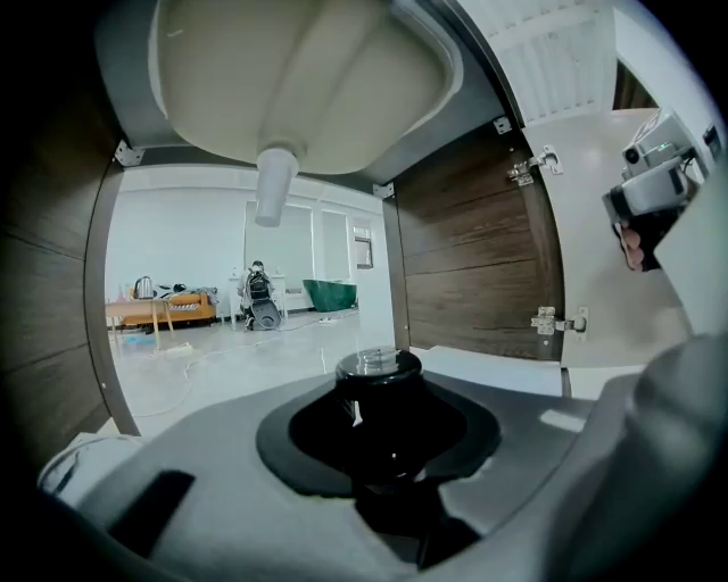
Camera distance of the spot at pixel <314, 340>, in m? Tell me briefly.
Seen from the camera, the spot at pixel <314, 340> lies at a depth of 1.462 m.
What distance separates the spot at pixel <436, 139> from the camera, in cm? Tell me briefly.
From the lens, the spot at pixel <436, 139> is about 34.8 cm away.
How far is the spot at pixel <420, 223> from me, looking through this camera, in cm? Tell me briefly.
From the viewpoint of this photo, the spot at pixel <420, 223> is 46.3 cm away.
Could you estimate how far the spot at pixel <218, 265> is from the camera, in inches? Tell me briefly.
The camera is separated from the spot at pixel <218, 265> by 109.0 in.
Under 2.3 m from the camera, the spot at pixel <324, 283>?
No.
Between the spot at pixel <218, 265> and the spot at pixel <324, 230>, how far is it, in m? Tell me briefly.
Going straight from the spot at pixel <324, 230> to the spot at pixel <218, 265> covers 2.674 m.
